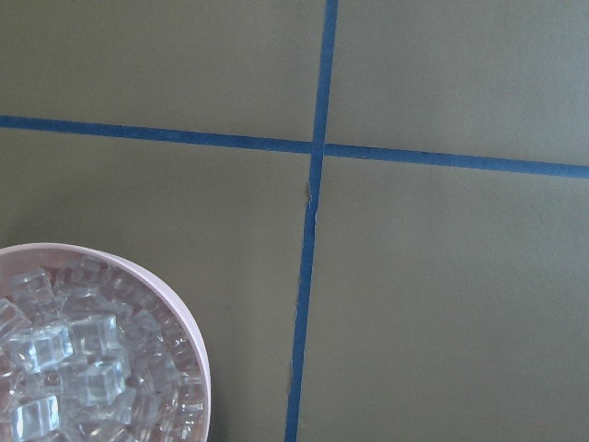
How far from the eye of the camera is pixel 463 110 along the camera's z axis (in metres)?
0.351

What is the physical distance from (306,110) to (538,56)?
19.6 cm

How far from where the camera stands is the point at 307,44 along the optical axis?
1.153 ft

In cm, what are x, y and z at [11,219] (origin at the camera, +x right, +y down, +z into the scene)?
(-24.0, 0.0, 35.8)

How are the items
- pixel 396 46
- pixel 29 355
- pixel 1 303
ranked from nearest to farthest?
1. pixel 29 355
2. pixel 1 303
3. pixel 396 46

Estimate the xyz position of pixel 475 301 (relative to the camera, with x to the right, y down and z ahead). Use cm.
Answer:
(15.0, 6.8, 35.5)

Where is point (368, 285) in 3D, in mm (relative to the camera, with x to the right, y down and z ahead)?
(61, 55, 356)

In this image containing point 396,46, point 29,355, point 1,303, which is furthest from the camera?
point 396,46

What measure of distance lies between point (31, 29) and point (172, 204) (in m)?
0.188

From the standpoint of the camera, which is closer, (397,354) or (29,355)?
(29,355)

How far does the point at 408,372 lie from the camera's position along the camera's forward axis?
357mm

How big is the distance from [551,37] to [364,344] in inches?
11.71

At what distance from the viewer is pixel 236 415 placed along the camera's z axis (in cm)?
35.9

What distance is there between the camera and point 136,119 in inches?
13.97

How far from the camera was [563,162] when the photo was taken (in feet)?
1.153

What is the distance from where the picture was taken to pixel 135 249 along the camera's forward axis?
1.173 feet

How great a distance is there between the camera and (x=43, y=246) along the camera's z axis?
262 millimetres

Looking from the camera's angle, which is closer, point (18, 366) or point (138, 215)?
point (18, 366)

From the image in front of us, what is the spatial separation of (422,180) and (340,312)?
0.425 feet

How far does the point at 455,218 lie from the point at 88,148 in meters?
0.311

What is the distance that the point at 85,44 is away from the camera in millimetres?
354

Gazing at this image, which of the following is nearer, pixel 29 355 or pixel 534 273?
pixel 29 355

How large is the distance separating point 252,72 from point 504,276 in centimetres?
27.0
